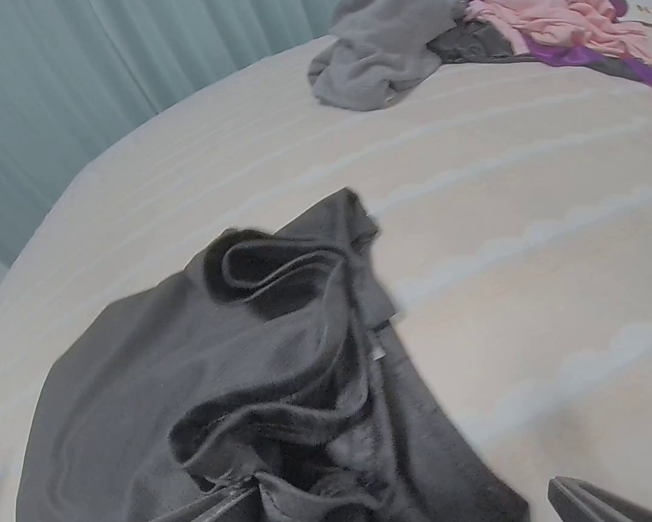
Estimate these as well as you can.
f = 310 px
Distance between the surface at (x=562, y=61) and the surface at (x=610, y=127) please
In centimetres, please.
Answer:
19.6 centimeters
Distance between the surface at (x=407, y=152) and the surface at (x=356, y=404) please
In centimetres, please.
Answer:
20.6 centimeters
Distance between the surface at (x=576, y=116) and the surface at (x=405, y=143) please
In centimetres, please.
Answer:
15.5 centimeters
